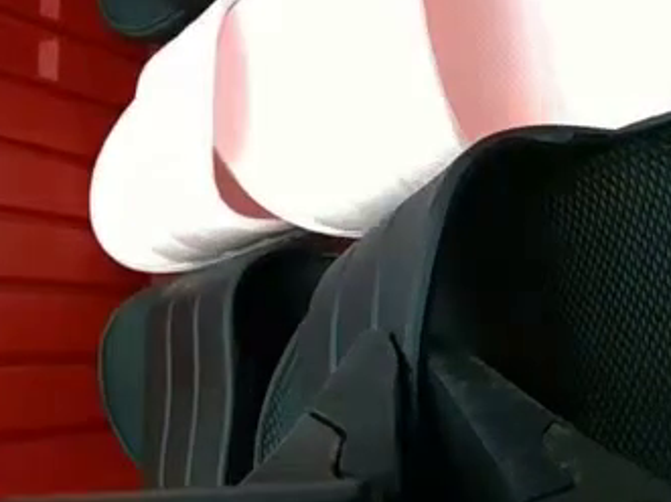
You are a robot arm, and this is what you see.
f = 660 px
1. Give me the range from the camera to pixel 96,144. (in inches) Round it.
approximately 13 inches
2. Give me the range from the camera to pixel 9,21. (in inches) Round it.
approximately 12 inches
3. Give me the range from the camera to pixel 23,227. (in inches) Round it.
approximately 12 inches
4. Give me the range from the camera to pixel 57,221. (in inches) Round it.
approximately 12 inches
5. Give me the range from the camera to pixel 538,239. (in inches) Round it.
approximately 5 inches
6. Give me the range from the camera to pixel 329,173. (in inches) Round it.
approximately 7 inches
